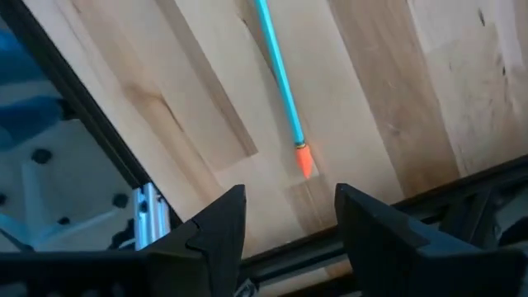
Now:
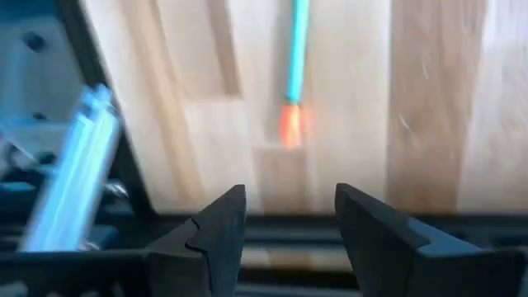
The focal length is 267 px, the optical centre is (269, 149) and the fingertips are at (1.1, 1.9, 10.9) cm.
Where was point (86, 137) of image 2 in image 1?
[145, 226]
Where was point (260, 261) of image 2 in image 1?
[321, 277]
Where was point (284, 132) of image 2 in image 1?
[303, 167]
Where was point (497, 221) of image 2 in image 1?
[497, 175]
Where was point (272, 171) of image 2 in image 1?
[303, 198]
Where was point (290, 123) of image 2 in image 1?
[305, 159]
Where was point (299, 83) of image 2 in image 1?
[300, 128]
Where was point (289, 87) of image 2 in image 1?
[294, 134]
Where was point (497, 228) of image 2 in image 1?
[499, 178]
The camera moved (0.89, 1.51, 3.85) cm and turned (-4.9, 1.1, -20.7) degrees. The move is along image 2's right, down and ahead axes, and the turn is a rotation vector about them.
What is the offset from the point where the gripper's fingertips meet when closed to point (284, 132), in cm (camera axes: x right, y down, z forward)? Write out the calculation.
Match in image 1: (303, 167)
Lens distortion: small
Without the rotation = (303, 167) rotated by (4.9, -1.1, 20.7) degrees = (293, 154)
Shift in y = 154 - 132 = 22 px
Pixels from centre = 154 - 149 = 5 px
Depth = (focal length × move down - pixels from centre × move ahead) / shift = (267 × 1.51 - 5 × 3.85) / 22 = (403.17 - 19.25) / 22 = 383.92 / 22 = 17.5 cm
Right of the camera = (x - centre x) × depth / focal length = (284 - 269) × 17.5 / 267 = 1.0 cm
Down from the camera = (y - centre y) × depth / focal length = (132 - 149) × 17.5 / 267 = -1.1 cm
From the fingertips = (right, down, depth) - fingertips = (1.0, -1.1, 17.5) - (1.1, 1.9, 10.9) = (-0.1, -3.0, 6.6) cm
Between the fingers? no
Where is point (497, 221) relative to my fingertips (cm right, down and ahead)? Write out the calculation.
Match in image 1: (497, 175)
Lens distortion: small
Without the rotation = (497, 175) rotated by (4.9, -1.1, 20.7) degrees = (466, 228)
Shift in x = 466 - 497 = -31 px
Pixels from centre = 466 - 269 = 197 px
Depth = (focal length × move right - pixels from centre × move ahead) / shift = (267 × 0.89 - 197 × 3.85) / (-31) = (237.63 - 758.45) / (-31) = -520.82 / (-31) = 16.8 cm
Right of the camera ≈ 14.5 cm
Down from the camera ≈ 4.6 cm
From the fingertips = (right, down, depth) - fingertips = (14.5, 4.6, 16.8) - (1.1, 1.9, 10.9) = (13.4, 2.7, 5.9) cm
Between the fingers? no
